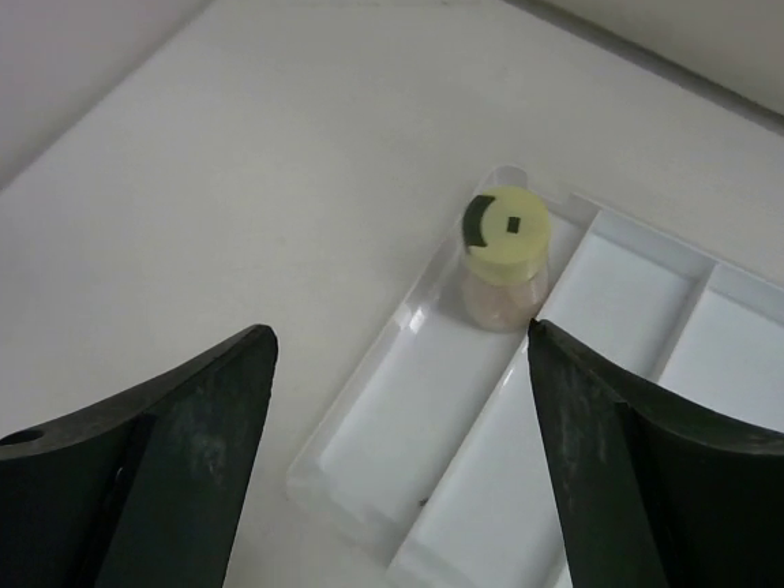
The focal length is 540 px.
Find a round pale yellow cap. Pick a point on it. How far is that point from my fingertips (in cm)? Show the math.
Where the fingertips would meet: pixel (401, 334), depth ≈ 14.9 cm
Round pale yellow cap: pixel (506, 220), depth ≈ 27.9 cm
Ahead = object depth - fingertip depth = 27.9 - 14.9 = 13.0 cm
Right of the fingertips ≈ 5.0 cm
Down from the fingertips ≈ -4.2 cm
Distance = √(ahead² + right² + down²) = √(13.0² + 5.0² + (-4.2)²) = 14.5 cm
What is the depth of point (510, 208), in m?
0.282
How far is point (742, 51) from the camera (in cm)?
39.9
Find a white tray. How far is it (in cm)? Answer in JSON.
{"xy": [419, 427], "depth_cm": 35.1}
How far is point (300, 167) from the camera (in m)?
0.440
